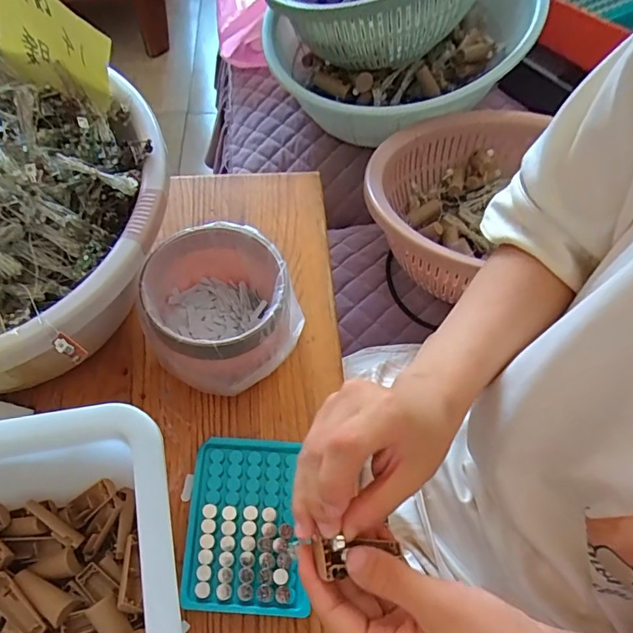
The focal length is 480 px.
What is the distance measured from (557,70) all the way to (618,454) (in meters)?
0.637

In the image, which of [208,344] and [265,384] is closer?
[208,344]

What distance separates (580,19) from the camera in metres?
0.791

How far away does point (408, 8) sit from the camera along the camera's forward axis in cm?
58.7

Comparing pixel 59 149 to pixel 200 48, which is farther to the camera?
pixel 200 48

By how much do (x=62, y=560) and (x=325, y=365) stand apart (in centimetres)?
26.7

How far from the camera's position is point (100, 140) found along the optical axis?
15.34 inches

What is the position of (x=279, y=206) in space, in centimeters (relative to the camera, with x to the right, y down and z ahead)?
(-4.6, -11.3, 55.0)

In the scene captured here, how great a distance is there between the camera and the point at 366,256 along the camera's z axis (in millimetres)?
646

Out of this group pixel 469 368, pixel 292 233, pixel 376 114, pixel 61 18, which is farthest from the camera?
pixel 376 114

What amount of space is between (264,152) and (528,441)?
1.860ft

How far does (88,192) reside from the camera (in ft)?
1.234

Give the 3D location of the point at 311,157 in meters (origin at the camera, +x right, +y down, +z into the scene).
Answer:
(-0.015, -0.211, 0.722)

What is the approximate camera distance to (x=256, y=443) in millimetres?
386

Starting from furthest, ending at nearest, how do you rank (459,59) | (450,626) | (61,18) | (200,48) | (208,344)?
(200,48), (459,59), (61,18), (208,344), (450,626)

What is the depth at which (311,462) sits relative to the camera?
23.7 cm

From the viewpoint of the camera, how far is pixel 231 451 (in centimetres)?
38.3

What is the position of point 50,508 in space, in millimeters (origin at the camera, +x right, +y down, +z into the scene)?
(-203, 145, 324)

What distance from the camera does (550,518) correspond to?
1.035 ft

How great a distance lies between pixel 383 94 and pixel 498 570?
0.586 m

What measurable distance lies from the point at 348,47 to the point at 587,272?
1.373 feet

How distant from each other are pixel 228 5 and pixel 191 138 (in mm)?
712

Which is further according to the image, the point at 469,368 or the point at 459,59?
the point at 459,59
